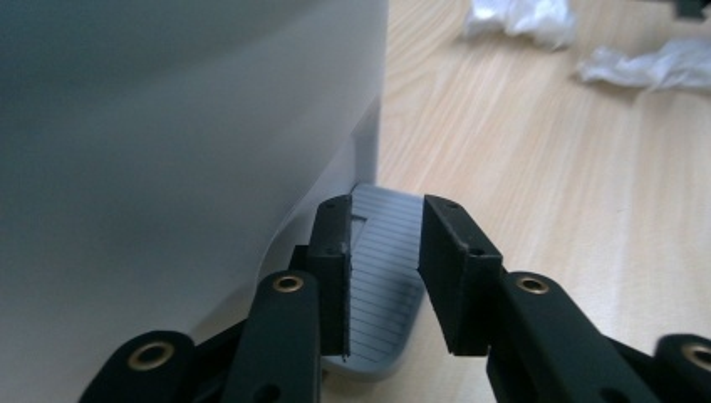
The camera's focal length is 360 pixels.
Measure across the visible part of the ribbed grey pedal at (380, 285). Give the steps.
Real size ≈ 6.5 cm
Opposite edges: (364, 381), (396, 194)
Size in the image = √((396 − 364)² + (381 − 194)²) = 190 px
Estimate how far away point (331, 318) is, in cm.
7.6
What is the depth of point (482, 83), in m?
0.250
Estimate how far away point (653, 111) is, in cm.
21.8
